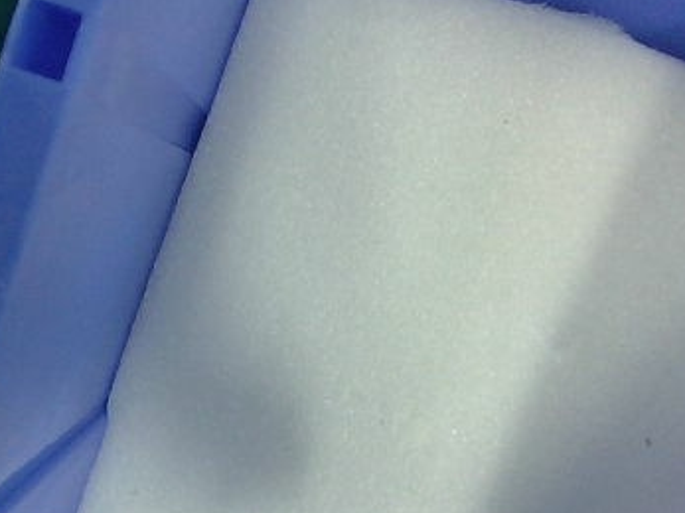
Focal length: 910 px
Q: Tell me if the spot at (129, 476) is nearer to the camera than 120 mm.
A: No.
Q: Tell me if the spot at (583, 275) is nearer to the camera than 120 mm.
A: No.
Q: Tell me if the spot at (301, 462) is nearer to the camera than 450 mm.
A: Yes.
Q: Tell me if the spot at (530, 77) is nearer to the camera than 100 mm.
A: No.
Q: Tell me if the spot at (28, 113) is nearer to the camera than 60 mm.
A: No.
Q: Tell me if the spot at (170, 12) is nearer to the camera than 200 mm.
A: Yes.
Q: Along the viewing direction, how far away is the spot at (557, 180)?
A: Looks like 234 mm.
